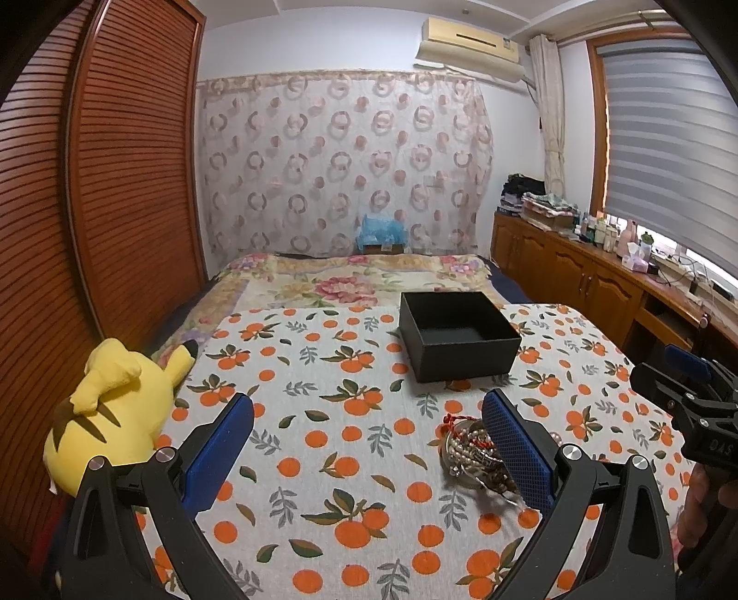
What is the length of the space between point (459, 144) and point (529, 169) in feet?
2.27

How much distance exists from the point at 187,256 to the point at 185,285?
0.13 m

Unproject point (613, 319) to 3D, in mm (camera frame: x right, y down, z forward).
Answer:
(1240, 27, 1041)

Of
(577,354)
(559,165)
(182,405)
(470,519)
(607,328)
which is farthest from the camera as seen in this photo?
(559,165)

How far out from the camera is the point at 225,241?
2.04 m

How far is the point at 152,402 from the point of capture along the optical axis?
0.44 meters

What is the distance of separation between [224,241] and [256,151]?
770mm

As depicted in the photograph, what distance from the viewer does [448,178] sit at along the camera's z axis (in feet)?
6.51

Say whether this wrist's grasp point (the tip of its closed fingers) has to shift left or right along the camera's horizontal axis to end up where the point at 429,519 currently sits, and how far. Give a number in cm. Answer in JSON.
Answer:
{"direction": "right", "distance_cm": 4.9}

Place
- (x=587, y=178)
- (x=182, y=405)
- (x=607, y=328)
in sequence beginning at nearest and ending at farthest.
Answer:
1. (x=182, y=405)
2. (x=607, y=328)
3. (x=587, y=178)

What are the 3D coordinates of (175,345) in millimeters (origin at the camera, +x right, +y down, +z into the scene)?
(-570, 93, 696)

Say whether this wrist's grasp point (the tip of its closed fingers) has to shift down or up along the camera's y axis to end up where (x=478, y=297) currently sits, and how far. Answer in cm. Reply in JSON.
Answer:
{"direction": "up", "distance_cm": 6.0}

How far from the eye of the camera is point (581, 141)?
1.37 m

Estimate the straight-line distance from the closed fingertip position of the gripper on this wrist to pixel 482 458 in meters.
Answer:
0.15

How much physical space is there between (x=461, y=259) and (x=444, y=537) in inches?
61.01

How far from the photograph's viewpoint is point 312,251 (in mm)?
2189

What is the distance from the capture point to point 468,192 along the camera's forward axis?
2026 mm

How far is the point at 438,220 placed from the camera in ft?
7.01

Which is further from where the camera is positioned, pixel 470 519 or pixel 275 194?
pixel 275 194

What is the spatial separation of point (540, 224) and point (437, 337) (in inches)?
68.76

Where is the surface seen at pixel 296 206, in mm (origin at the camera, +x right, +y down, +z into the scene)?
(-549, -819, 2005)

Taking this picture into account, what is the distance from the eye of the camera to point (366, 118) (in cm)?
174.5

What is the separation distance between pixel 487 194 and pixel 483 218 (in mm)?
218

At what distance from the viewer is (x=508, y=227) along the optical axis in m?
2.00

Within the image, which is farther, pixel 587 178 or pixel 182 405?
pixel 587 178

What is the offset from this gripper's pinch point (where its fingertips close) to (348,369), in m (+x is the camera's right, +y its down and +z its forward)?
(-0.024, 0.033, 0.212)

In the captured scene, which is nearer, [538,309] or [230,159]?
[538,309]
